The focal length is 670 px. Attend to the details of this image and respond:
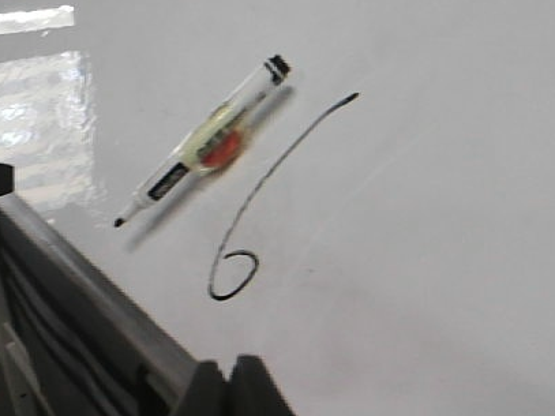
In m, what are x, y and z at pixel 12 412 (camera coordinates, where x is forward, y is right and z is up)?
(1.243, -0.507, -0.392)

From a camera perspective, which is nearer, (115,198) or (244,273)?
(244,273)

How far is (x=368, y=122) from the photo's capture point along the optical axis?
1.132 ft

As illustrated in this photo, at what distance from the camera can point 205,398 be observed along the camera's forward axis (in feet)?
0.31

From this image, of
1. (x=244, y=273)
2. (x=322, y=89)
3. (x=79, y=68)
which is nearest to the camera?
(x=244, y=273)

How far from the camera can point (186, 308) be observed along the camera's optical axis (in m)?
0.36

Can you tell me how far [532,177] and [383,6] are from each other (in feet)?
0.48

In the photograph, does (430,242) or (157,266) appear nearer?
(430,242)

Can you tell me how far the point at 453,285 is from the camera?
0.28m

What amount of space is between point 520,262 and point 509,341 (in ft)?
0.10

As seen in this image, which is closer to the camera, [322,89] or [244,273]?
[244,273]

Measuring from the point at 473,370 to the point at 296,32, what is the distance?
0.780ft

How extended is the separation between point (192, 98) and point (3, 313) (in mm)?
794

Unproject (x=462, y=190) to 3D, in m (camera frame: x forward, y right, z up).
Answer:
(0.295, 0.079, 0.007)

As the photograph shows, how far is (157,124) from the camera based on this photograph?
462 mm

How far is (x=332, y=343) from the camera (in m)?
0.30

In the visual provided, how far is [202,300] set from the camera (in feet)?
1.17

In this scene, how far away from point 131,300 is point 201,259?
0.178 feet

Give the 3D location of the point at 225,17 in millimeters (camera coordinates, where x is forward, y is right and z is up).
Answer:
(471, -37, 133)

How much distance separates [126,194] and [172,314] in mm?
117

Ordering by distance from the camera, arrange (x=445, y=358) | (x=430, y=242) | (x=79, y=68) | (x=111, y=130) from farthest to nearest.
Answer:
(x=79, y=68) → (x=111, y=130) → (x=430, y=242) → (x=445, y=358)

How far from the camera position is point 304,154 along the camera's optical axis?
14.23 inches

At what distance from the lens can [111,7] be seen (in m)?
0.59
